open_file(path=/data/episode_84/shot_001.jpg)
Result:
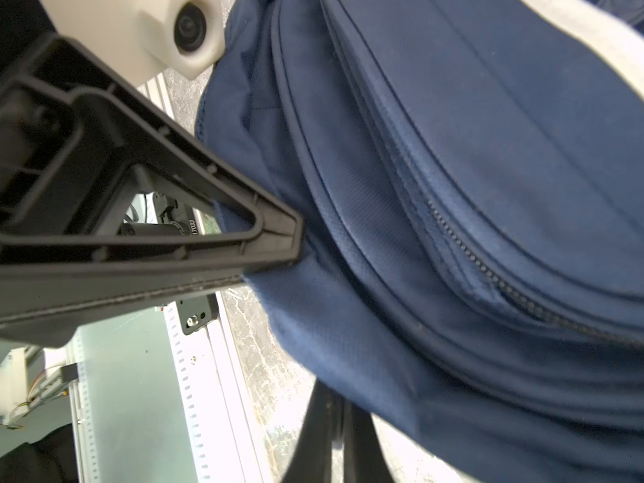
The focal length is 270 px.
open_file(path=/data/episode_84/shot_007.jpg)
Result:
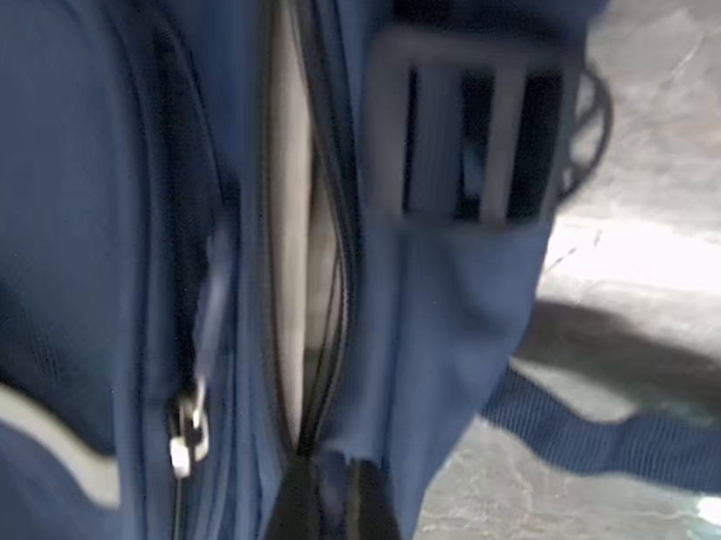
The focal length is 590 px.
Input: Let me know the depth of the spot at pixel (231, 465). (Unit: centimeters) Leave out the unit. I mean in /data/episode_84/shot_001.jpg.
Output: 32.2
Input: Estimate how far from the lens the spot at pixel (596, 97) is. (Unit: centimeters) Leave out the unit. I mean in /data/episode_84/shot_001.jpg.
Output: 7.0
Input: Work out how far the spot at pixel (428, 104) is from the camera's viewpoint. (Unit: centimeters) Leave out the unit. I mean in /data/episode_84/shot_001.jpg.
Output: 8.2
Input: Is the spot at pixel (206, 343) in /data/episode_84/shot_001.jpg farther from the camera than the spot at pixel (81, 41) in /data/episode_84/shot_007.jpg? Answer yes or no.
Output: yes
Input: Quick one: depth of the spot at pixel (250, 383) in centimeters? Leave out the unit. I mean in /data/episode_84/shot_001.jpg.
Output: 30.5
